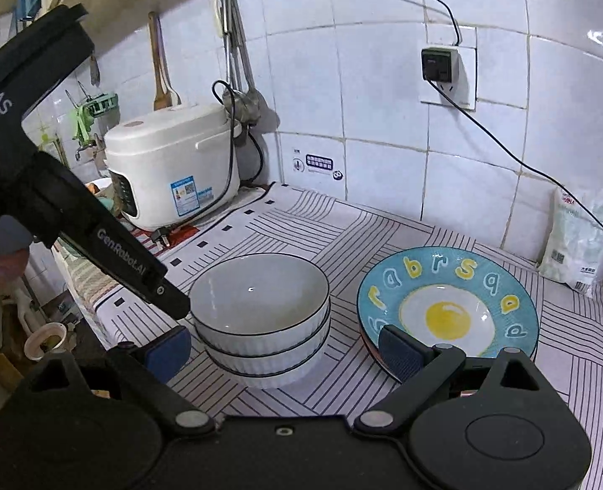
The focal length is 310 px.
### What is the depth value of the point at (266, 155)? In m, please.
0.649 meters or so.

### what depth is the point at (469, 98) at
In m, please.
It's roughly 0.353 meters from the lens.

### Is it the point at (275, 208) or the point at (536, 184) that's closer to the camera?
It looks like the point at (536, 184) is nearer.

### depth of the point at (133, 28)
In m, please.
About 0.690 meters.

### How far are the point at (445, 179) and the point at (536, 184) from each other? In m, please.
Just about 0.148 meters.

